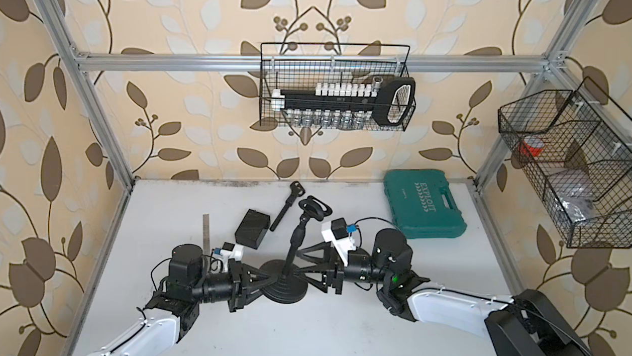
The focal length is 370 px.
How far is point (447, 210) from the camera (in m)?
1.12
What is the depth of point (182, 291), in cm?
67.7
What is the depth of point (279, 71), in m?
0.94
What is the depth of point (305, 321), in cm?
91.4
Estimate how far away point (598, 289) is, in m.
0.82
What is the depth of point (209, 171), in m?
1.24
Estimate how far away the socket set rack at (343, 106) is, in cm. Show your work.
Endpoints: (343, 84), (343, 127)
Real span: about 10.5 cm
Span in pixels = 127 - 84 = 43 px
Depth = focal length * real span / span in pixels = 370 * 10.5 / 43 = 90.3 cm
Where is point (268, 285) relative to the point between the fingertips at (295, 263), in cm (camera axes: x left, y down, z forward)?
5.6, 4.4, -1.5
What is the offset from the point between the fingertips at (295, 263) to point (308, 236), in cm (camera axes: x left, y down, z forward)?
-2.4, -5.9, -6.3
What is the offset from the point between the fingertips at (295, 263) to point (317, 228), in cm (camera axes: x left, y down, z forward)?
-4.1, -7.5, -6.5
